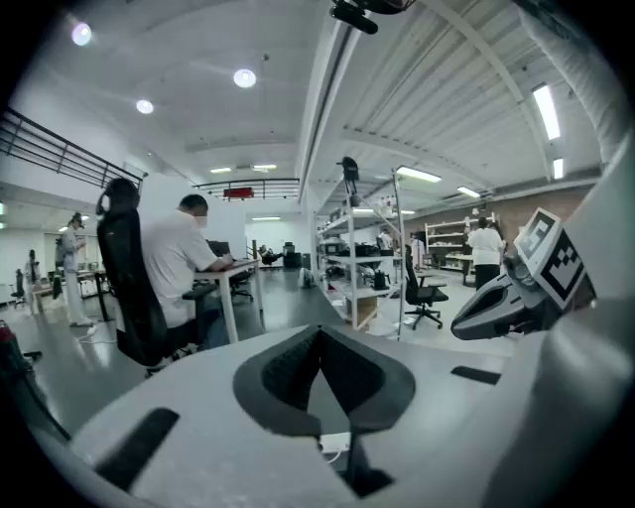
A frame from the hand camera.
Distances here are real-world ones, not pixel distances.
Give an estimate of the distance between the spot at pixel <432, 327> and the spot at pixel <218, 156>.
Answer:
10.41 metres.
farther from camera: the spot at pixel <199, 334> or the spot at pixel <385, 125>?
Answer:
The spot at pixel <385, 125>.
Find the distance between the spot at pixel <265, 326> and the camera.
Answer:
1.59 metres.
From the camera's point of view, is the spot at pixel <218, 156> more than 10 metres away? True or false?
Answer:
False.
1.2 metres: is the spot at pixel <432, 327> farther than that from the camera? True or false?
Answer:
True.
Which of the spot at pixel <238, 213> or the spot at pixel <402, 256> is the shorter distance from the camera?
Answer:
The spot at pixel <402, 256>.
